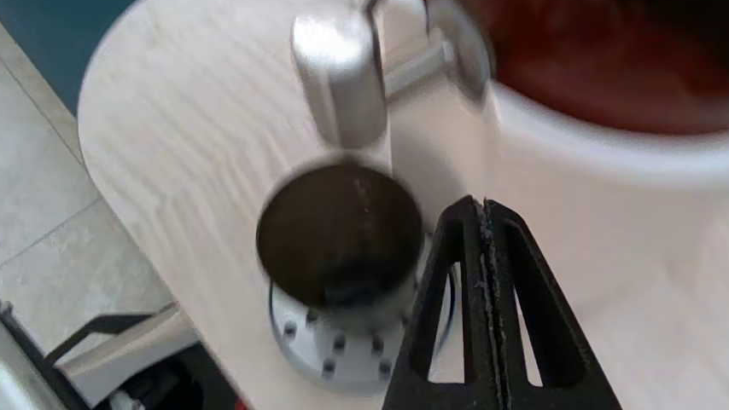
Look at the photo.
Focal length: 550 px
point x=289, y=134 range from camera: 0.46 m
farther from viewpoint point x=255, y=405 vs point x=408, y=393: point x=255, y=405
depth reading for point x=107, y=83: 0.49 m
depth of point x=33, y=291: 1.23 m
